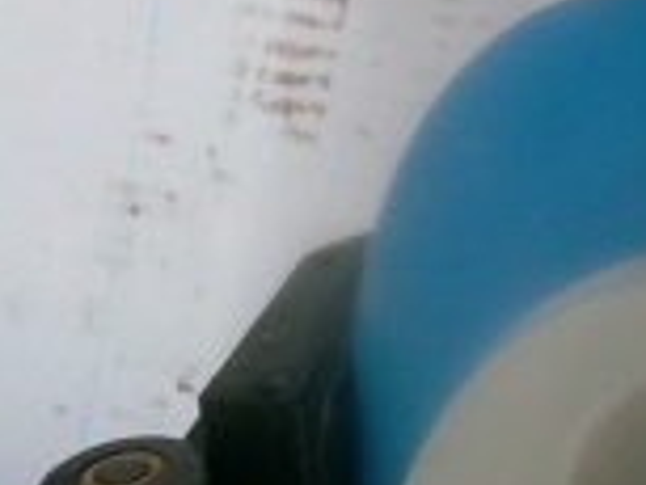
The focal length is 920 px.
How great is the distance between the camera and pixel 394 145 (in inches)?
14.50

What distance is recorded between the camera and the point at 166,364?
0.412 metres

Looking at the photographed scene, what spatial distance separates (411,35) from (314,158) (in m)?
0.063

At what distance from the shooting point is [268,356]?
81 mm

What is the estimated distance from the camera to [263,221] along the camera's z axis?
390 mm

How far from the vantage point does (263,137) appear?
0.386m

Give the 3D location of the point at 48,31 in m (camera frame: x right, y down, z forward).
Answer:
(-0.108, -0.087, 0.413)

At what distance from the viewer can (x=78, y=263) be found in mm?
421

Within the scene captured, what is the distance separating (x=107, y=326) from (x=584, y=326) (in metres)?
0.377

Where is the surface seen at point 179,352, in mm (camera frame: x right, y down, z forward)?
(-57, 46, 409)

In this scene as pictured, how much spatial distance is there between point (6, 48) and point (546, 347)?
0.398m

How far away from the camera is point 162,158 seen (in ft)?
1.319

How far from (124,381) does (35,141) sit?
10.7 centimetres

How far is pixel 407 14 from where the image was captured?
36.1cm

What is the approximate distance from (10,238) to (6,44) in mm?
81

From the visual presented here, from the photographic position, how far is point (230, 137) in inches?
15.39

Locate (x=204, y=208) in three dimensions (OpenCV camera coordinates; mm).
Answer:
(-45, -14, 398)

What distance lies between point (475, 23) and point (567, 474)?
0.317 meters
